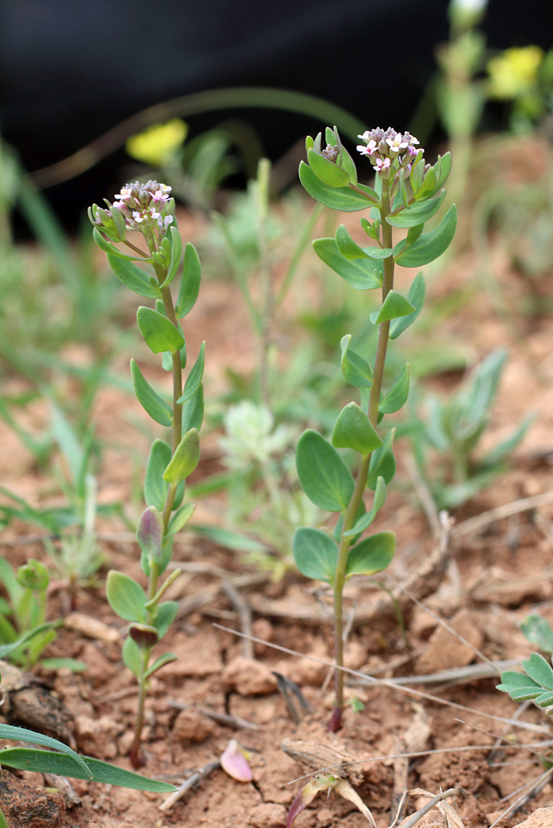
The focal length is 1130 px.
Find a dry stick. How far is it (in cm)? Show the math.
Location: (390, 683)
Opposite edges: (215, 626), (546, 730)
Size in the image = √((546 − 215)² + (730 − 626)²) = 347 px
Actual size ≈ 6.4 cm
Depth = focal length × actual size ÷ size in the image = 1130 × 6.4 ÷ 347 = 20.8 cm
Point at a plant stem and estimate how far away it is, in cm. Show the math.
Location: (361, 478)
Opposite edges: (332, 731), (385, 180)
Size in the image = √((385 − 332)² + (731 − 180)²) = 554 px
Actual size ≈ 9.8 cm
Depth = focal length × actual size ÷ size in the image = 1130 × 9.8 ÷ 554 = 20.0 cm
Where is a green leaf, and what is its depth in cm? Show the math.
Location: (322, 473)
Opposite edges: (303, 431), (341, 511)
Size in the image = √((341 − 303)² + (511 − 431)²) = 89 px
Actual size ≈ 1.6 cm
Depth = focal length × actual size ÷ size in the image = 1130 × 1.6 ÷ 89 = 20.3 cm
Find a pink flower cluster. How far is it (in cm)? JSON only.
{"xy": [143, 205], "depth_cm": 18.1}
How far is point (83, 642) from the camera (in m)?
0.237
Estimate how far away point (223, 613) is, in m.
0.252
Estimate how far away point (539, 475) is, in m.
0.293
